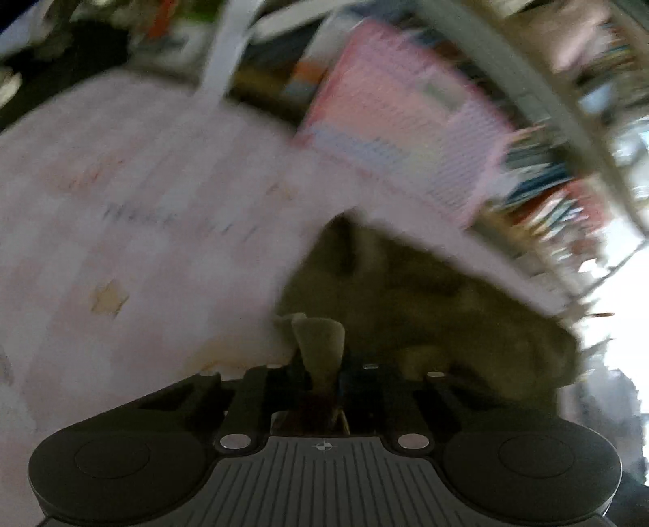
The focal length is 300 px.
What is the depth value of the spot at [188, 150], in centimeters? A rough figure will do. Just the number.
27
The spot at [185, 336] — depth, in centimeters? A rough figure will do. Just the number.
18
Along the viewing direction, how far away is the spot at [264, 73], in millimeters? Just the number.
390
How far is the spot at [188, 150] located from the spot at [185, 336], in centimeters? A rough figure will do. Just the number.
20
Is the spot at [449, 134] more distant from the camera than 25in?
no
